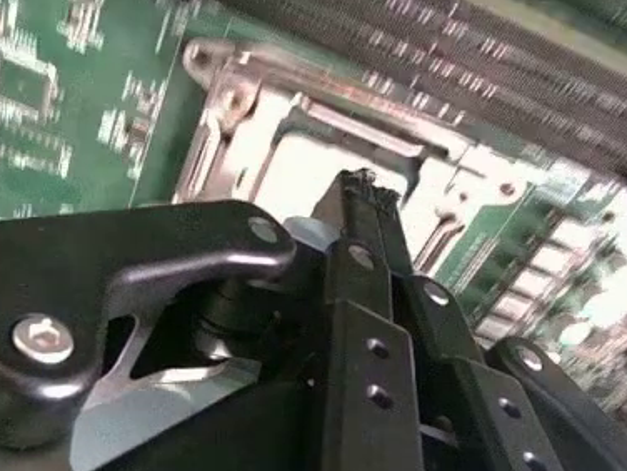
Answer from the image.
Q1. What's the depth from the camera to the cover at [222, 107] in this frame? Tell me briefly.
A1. 18.0cm, roughly.

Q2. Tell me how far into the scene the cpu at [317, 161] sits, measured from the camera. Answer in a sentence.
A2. That's 18.6cm.

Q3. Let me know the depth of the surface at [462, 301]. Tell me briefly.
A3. Depth: 21.8cm.

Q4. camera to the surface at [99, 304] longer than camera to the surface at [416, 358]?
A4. nope

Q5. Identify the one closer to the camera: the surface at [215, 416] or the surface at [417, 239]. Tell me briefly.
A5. The surface at [215, 416], I think.

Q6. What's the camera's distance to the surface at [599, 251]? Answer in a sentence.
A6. That's 20.3cm.

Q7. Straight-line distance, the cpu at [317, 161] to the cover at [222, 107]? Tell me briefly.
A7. Looks like 3.0cm.

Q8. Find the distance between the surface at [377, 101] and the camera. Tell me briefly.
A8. Somewhere near 18.0cm.

